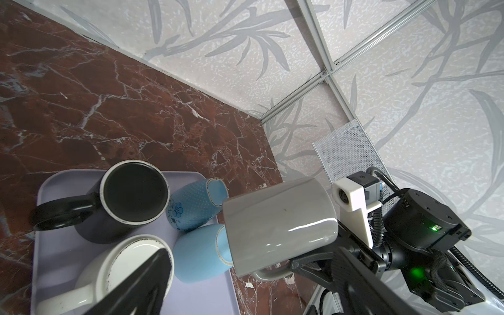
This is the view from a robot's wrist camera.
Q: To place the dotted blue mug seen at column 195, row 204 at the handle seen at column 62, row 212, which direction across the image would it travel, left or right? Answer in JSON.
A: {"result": "left"}
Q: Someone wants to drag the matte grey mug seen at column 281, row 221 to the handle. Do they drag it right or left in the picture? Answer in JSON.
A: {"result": "left"}
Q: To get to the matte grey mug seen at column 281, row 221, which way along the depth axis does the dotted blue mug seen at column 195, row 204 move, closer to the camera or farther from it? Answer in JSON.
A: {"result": "closer"}
